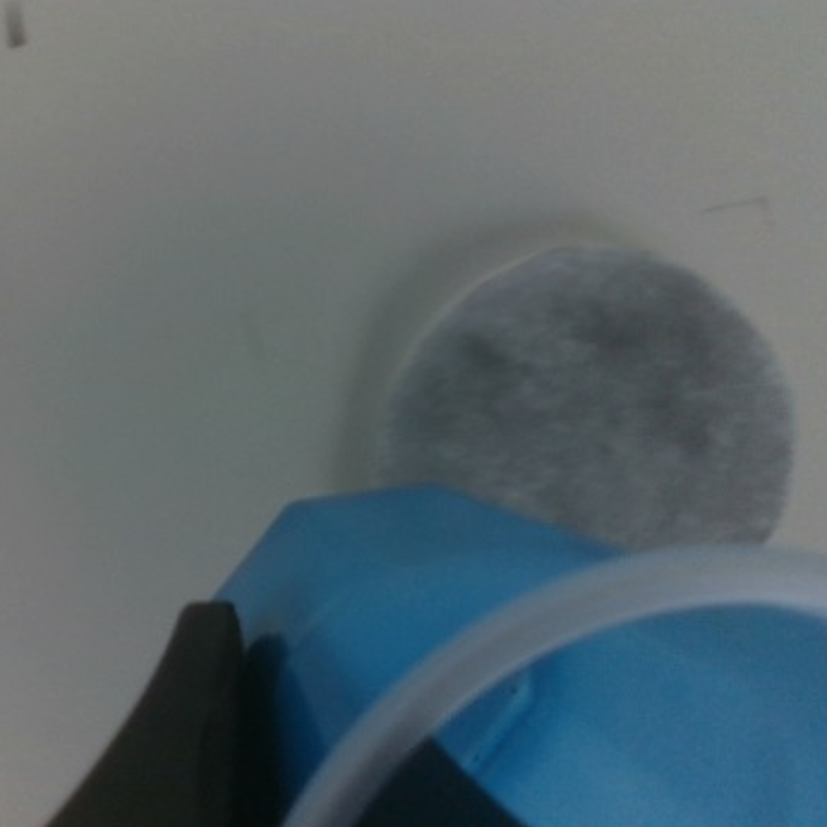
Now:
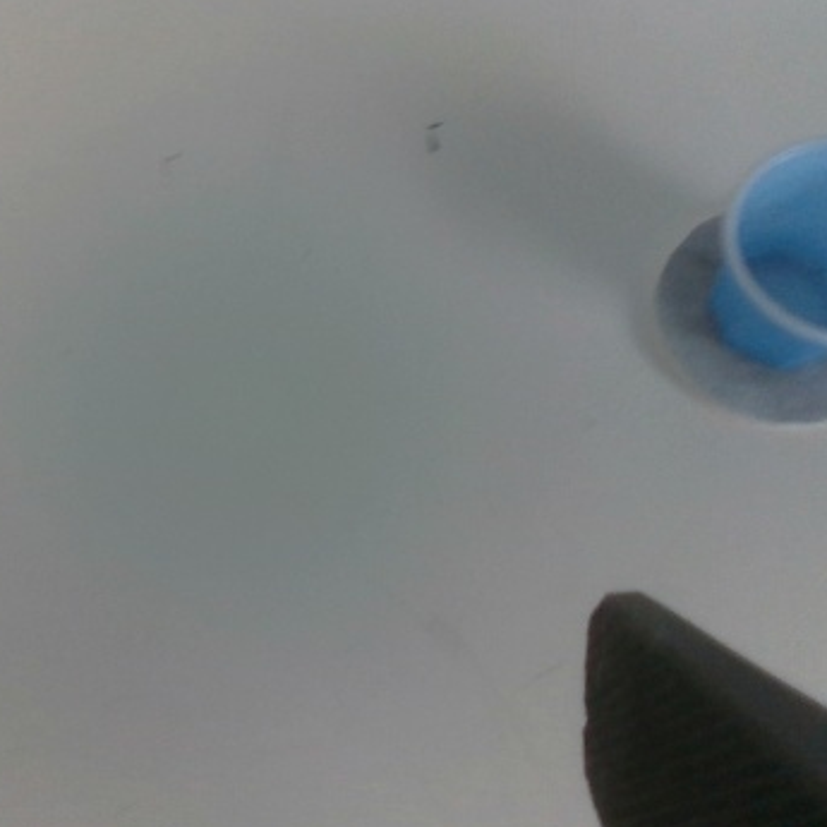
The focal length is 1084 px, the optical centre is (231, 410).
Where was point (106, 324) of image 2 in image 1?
out of view
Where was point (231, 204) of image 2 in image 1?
out of view
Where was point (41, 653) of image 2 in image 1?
out of view
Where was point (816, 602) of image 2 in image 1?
out of view
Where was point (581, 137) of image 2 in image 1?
[350, 49]
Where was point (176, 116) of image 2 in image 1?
out of view
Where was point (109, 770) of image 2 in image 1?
out of view
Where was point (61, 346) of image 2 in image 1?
out of view
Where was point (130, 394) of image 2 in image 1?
out of view
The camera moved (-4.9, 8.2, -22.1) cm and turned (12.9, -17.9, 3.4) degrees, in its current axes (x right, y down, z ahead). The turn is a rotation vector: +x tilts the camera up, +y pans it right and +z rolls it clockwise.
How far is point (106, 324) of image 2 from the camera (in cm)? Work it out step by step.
Same point in image 1: out of view, so can't triangulate
Estimated depth ≈ 45.4 cm
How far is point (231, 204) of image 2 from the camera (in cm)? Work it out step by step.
Same point in image 1: out of view, so can't triangulate
Estimated depth ≈ 45.8 cm
